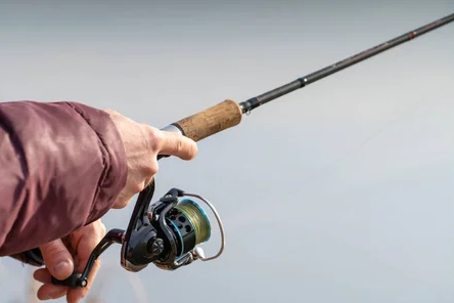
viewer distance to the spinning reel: 1134 millimetres
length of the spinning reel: 170 millimetres
